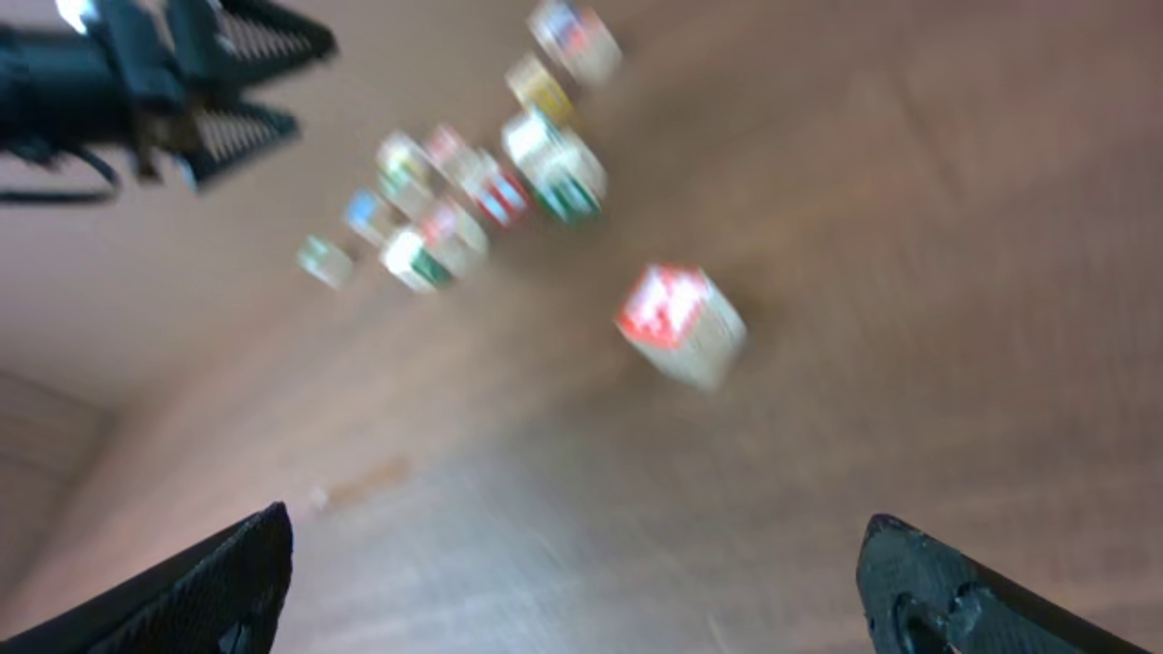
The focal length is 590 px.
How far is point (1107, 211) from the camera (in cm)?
17.1
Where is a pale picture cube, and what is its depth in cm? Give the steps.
Pixel: (680, 320)
Endpoints: (631, 292), (737, 352)
Size in pixels = sqrt((737 - 631)^2 + (352 - 292)^2) = 122 px
True size ≈ 4.7 cm
Distance from the camera = focal length * true size / size in pixels = 590 * 4.7 / 122 = 22.7 cm
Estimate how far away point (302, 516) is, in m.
0.370
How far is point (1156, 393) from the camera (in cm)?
14.3
